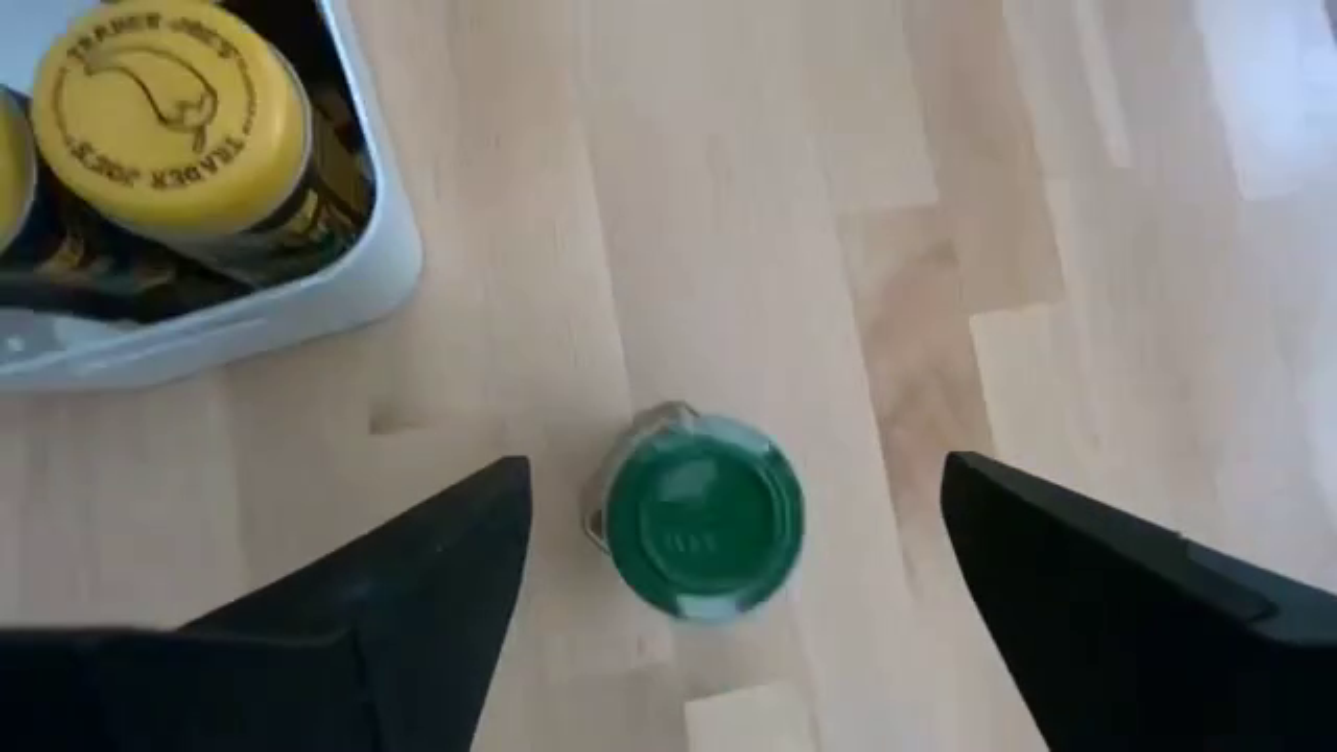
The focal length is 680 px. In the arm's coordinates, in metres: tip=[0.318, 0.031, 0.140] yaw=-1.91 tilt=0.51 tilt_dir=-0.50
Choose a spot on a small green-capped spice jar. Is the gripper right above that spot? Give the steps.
Small green-capped spice jar: pixel (694, 494)
Going straight down, the gripper lands at: (697, 484)
Gap right in the picture ~ -0.001 m
Gap up in the picture ~ -0.001 m
Picture right, in the arm's axes = (cos(yaw), sin(yaw)) = (cos(-1.91), sin(-1.91)) = (-0.333, -0.943)
Picture up, in the arm's axes = (-sin(yaw), cos(yaw)) = (0.943, -0.333)
Move = gap right * picture right + gap up * picture up = -0.001 * (-0.333, -0.943) + (-0.001) * (0.943, -0.333) = (-0.001, 0.001) m
Goal = tip + move = (0.318, 0.031) + (-0.001, 0.001) = (0.317, 0.032) m
Distance to move = sqrt((-0.001)**2 + 0.001**2) = 0.001 m
Lined up (within 0.02 m)? 0.001 < 0.02, so yes
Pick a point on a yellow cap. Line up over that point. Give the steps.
Yellow cap: pixel (170, 101)
Going straight down, the gripper lands at: (697, 484)
Gap right in the picture ~ -0.109 m
Gap up in the picture ~ 0.076 m
Picture right, in the arm's axes = (cos(yaw), sin(yaw)) = (cos(-1.91), sin(-1.91)) = (-0.333, -0.943)
Picture up, in the arm's axes = (-sin(yaw), cos(yaw)) = (0.943, -0.333)
Move = gap right * picture right + gap up * picture up = -0.109 * (-0.333, -0.943) + 0.076 * (0.943, -0.333) = (0.108, 0.077) m
Goal = tip + move = (0.318, 0.031) + (0.108, 0.077) = (0.426, 0.108) m
Distance to move = sqrt(0.108**2 + 0.077**2) = 0.133 m
Already lined up (within 0.02 m)? 0.133 >= 0.02, so no
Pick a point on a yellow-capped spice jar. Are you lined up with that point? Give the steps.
Yellow-capped spice jar: pixel (80, 270)
Going straight down, the gripper lands at: (697, 484)
Gap right in the picture ~ -0.146 m
Gap up in the picture ~ 0.049 m
Picture right, in the arm's axes = (cos(yaw), sin(yaw)) = (cos(-1.91), sin(-1.91)) = (-0.333, -0.943)
Picture up, in the arm's axes = (-sin(yaw), cos(yaw)) = (0.943, -0.333)
Move = gap right * picture right + gap up * picture up = -0.146 * (-0.333, -0.943) + 0.049 * (0.943, -0.333) = (0.095, 0.121) m
Goal = tip + move = (0.318, 0.031) + (0.095, 0.121) = (0.413, 0.152) m
Distance to move = sqrt(0.095**2 + 0.121**2) = 0.154 m
Lined up (within 0.02 m)? 0.154 >= 0.02, so no
